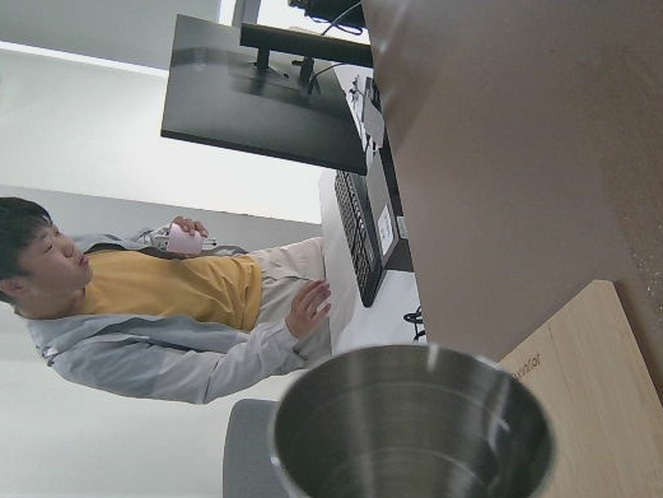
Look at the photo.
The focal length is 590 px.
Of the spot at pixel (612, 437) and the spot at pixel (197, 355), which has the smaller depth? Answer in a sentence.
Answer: The nearer to the camera, of the spot at pixel (612, 437) and the spot at pixel (197, 355), is the spot at pixel (612, 437).
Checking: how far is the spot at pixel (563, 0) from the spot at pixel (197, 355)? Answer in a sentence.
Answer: The real-world distance between the spot at pixel (563, 0) and the spot at pixel (197, 355) is approximately 1.125 meters.
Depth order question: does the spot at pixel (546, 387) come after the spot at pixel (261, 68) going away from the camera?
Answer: no
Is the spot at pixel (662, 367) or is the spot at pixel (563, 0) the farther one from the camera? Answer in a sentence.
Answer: In terms of distance to the camera, between the spot at pixel (662, 367) and the spot at pixel (563, 0) the larger belongs to the spot at pixel (563, 0).
